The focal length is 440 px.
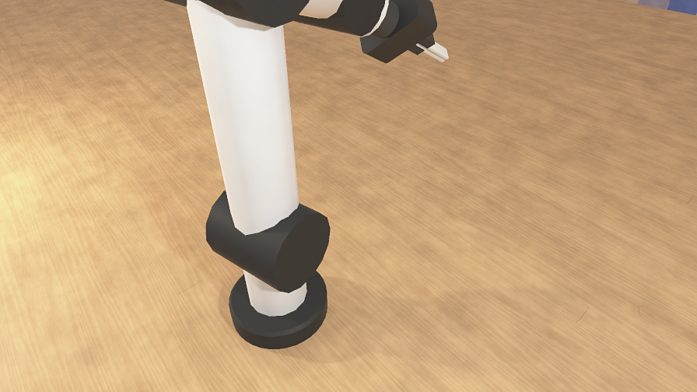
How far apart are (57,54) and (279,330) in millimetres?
1365

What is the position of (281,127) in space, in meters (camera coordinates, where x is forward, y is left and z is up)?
(0.413, 0.064, 0.065)

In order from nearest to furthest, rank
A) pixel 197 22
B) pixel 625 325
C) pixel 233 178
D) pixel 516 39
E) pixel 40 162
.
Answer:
pixel 197 22 < pixel 233 178 < pixel 625 325 < pixel 40 162 < pixel 516 39

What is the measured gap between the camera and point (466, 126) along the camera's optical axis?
1027 millimetres

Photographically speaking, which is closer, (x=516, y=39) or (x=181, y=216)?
(x=181, y=216)

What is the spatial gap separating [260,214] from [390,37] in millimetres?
355

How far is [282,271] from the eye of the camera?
0.476 meters

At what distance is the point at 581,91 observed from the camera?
1179 millimetres

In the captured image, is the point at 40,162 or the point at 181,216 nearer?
the point at 181,216

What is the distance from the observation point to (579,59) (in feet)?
4.480

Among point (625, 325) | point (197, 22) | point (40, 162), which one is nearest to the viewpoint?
point (197, 22)

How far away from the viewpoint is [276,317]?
558mm

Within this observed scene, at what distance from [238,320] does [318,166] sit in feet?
1.351

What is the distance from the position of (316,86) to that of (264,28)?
2.860ft

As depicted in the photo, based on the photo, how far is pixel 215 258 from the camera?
0.689 meters

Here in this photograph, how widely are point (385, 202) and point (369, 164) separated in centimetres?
12.8

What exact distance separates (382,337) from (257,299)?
17.0cm

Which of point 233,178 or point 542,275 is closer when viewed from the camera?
point 233,178

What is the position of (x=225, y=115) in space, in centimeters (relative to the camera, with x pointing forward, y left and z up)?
(38.9, 10.9, 7.2)

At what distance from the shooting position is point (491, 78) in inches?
49.26

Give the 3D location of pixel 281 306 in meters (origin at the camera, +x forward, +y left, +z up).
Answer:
(0.550, 0.084, -0.139)

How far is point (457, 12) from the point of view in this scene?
70.47 inches

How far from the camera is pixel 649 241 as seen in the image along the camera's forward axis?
717mm
